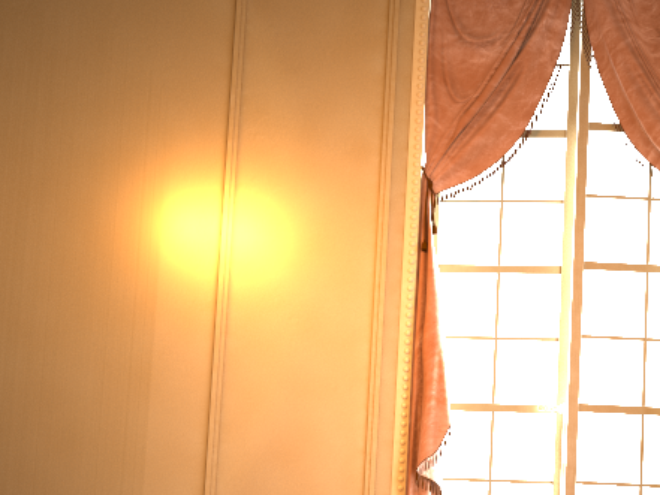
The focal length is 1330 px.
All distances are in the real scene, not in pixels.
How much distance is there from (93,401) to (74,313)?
36 centimetres

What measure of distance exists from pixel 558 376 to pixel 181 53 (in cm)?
210

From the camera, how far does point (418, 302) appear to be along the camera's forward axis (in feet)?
18.5

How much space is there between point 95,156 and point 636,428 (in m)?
2.51

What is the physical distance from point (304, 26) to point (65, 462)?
83.3 inches

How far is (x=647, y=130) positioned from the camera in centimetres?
561

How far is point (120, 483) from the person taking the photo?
5380 millimetres

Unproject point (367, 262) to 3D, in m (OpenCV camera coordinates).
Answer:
(0.16, 0.06, 5.72)

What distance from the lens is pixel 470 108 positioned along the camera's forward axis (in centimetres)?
578

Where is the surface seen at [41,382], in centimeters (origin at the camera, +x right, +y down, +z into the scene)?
(-113, 54, 536)

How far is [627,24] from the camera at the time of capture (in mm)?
5799

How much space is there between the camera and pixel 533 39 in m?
5.83

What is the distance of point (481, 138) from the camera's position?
5.77m

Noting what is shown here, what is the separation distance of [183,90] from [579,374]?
205cm

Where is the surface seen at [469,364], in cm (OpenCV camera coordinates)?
(61, 51, 583)

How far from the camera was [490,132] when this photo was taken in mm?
5774

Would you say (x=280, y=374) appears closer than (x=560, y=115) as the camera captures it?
Yes

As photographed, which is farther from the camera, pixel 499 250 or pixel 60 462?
pixel 499 250

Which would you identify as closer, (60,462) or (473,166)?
(60,462)

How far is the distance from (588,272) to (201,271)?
1.65 metres

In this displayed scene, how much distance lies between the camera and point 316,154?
581 cm
